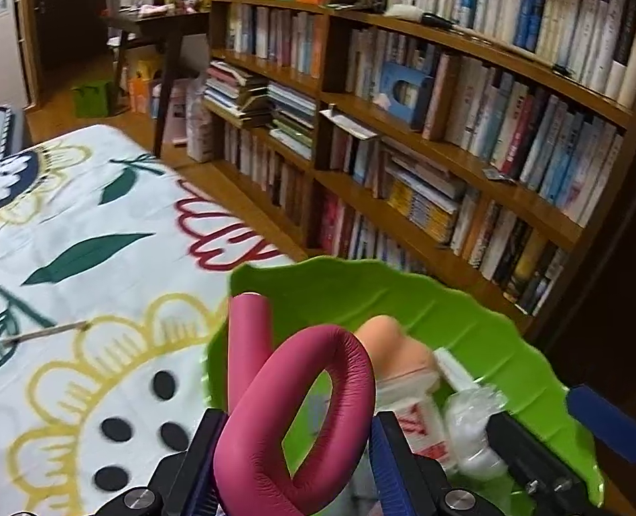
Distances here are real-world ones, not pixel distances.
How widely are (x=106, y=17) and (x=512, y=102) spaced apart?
2338 mm

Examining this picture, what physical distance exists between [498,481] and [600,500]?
60mm

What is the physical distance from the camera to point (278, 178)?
1.53 meters

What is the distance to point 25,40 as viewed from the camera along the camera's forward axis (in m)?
2.36

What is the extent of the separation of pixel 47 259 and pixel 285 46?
1.24m

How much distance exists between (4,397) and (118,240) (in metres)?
0.16

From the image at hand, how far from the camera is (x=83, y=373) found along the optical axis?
0.21m

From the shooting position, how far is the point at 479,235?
900 mm

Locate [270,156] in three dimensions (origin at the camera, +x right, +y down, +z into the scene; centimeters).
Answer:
(-17.7, -38.8, 153.7)

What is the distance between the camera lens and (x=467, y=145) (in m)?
0.85

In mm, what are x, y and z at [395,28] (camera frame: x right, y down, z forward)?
(173, -512, 801)

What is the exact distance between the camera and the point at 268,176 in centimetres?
159.9

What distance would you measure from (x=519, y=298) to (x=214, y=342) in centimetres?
81.7

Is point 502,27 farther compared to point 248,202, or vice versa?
point 248,202

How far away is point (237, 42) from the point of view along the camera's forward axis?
1497 millimetres

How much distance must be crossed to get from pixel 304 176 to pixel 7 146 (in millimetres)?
1281

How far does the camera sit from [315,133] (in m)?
1.16

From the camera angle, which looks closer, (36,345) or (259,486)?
(259,486)

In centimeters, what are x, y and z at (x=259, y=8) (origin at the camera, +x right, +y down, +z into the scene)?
(-20.4, -94.7, 133.5)

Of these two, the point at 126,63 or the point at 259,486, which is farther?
the point at 126,63

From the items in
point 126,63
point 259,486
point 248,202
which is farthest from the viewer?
point 126,63

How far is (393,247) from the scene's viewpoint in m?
1.14

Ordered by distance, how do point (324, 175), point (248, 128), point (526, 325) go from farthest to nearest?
point (248, 128) → point (324, 175) → point (526, 325)
